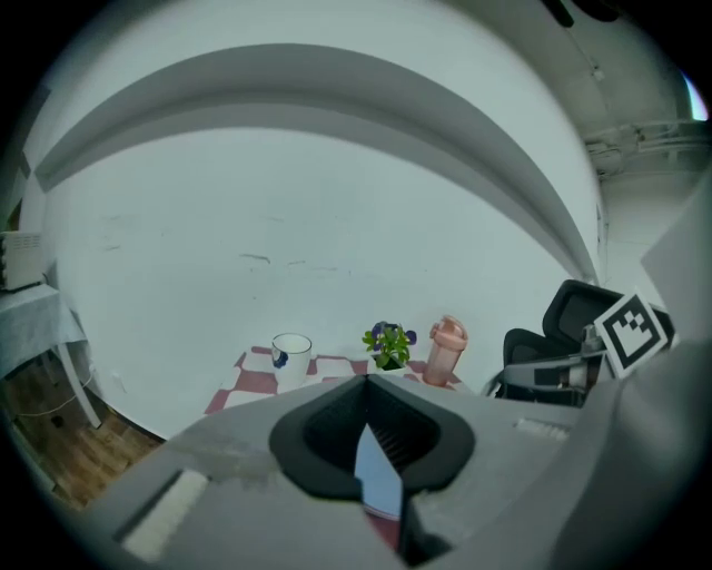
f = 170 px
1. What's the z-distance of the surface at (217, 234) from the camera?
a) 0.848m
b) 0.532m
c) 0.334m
c
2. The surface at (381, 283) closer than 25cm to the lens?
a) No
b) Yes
a
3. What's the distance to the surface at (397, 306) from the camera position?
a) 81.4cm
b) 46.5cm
b
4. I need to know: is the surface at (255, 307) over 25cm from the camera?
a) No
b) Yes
b
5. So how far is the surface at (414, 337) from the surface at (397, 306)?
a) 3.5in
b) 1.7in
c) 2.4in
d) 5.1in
d
